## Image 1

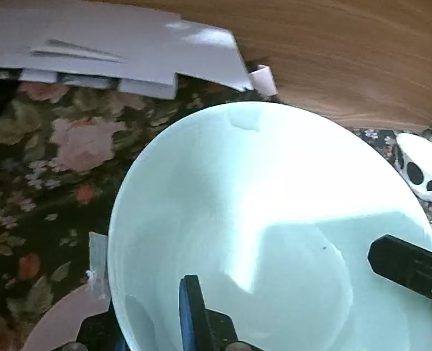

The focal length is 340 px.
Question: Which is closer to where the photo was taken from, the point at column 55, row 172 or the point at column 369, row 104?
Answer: point at column 55, row 172

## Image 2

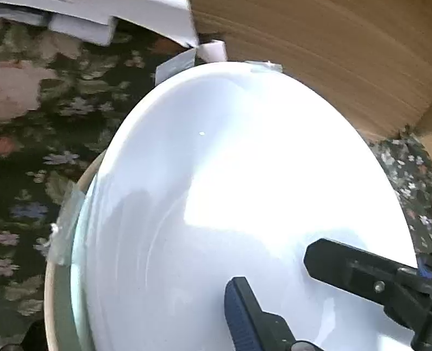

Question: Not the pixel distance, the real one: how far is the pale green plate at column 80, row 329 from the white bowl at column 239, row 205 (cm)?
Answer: 8.7

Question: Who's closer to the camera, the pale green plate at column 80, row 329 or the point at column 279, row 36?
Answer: pale green plate at column 80, row 329

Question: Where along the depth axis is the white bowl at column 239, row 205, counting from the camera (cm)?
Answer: 14.2

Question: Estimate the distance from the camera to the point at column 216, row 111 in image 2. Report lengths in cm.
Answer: 12.5

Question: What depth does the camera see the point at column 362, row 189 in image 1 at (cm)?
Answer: 15.6

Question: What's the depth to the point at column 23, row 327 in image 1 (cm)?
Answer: 18.1

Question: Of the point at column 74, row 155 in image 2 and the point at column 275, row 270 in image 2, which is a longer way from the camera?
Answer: point at column 74, row 155 in image 2

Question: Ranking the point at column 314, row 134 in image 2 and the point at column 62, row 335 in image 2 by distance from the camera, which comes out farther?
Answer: point at column 314, row 134 in image 2

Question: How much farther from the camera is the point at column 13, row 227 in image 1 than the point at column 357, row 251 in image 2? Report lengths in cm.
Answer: 10.9

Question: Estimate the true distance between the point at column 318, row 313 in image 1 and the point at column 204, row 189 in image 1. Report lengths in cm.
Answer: 7.6

